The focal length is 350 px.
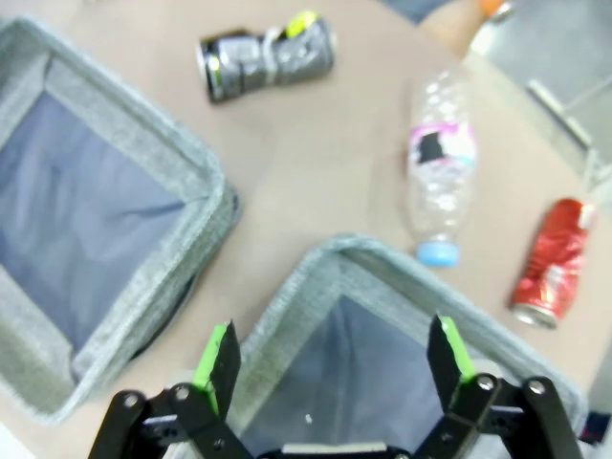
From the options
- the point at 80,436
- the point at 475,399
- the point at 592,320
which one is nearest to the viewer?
the point at 475,399

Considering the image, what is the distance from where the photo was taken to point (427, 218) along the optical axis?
26.3cm

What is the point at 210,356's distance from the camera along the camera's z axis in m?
0.115

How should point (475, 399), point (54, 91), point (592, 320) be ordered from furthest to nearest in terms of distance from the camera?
point (592, 320)
point (54, 91)
point (475, 399)

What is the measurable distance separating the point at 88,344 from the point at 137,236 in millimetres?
100

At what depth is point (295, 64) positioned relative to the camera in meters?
0.254

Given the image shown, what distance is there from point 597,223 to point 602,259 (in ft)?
0.149

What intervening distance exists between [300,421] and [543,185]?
335mm

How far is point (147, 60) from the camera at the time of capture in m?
0.280

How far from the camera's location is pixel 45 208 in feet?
0.822

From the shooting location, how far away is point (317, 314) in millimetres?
266

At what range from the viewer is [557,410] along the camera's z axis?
0.074m

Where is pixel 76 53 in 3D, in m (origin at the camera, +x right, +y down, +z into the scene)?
(-0.167, -0.135, 0.194)

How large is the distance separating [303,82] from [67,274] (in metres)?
0.264

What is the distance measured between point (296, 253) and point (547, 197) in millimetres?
275

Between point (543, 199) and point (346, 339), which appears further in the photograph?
point (543, 199)

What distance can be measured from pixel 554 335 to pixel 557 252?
0.326 feet

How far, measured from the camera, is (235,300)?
0.268 m

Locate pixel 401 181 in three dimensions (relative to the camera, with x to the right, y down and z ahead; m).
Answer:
(0.084, -0.048, 0.294)

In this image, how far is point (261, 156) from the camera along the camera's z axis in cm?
28.2

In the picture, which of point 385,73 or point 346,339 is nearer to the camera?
point 346,339

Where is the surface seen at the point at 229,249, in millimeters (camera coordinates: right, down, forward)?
(-57, 9, 272)

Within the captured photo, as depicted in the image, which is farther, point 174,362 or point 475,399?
point 174,362
